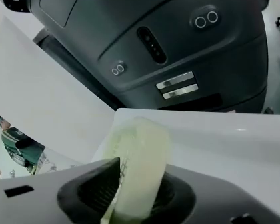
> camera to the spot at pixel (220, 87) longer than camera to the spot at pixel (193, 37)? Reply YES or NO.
YES
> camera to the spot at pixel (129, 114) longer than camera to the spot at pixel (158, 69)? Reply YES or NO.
NO
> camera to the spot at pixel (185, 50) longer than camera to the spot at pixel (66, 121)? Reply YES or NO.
NO
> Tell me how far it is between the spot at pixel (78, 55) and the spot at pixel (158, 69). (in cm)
26.2 centimetres
